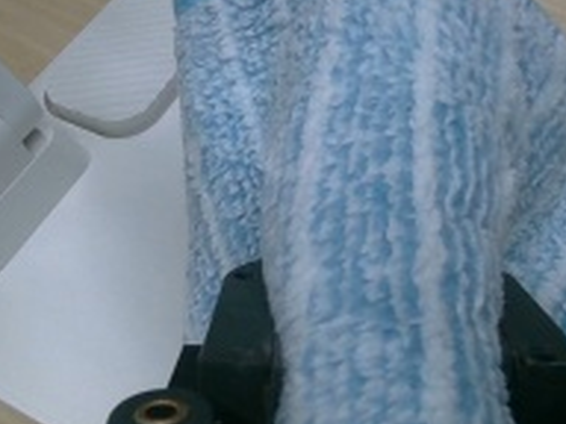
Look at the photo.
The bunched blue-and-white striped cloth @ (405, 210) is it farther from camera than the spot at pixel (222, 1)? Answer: Nope.
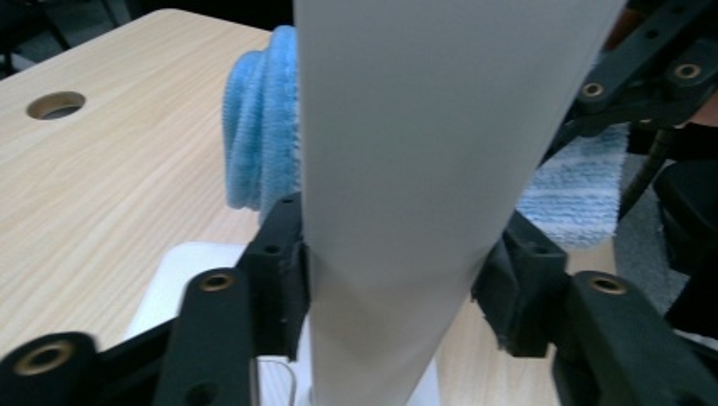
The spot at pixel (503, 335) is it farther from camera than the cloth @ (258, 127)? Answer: Nope.
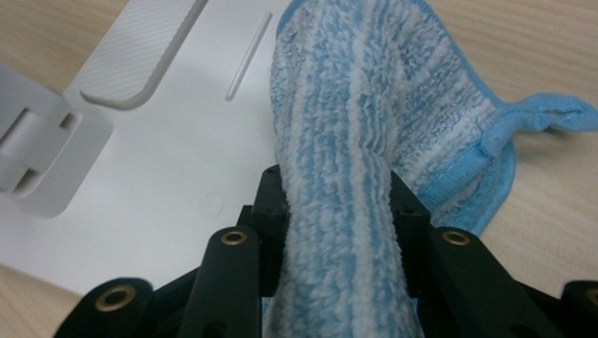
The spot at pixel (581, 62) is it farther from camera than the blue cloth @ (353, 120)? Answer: Yep.
